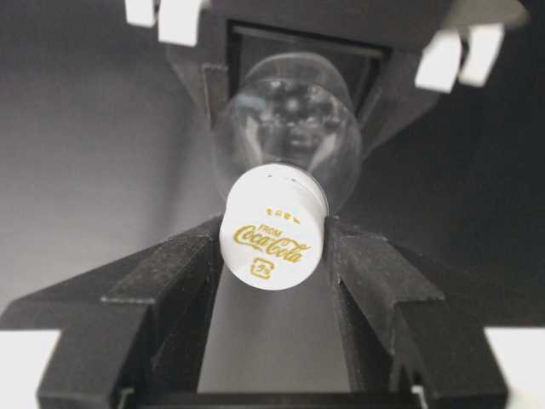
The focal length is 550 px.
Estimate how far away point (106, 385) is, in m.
0.079
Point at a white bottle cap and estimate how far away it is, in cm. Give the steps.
Location: (272, 234)
Edges: (266, 290), (280, 164)
Apparent span = √((280 − 266)² + (290 − 164)²) = 127 px
Actual span ≈ 3.9 cm
Distance from the camera = focal length × actual span ÷ apparent span = 550 × 3.9 ÷ 127 = 16.9 cm
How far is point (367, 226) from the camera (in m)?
0.379
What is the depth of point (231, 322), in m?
0.417
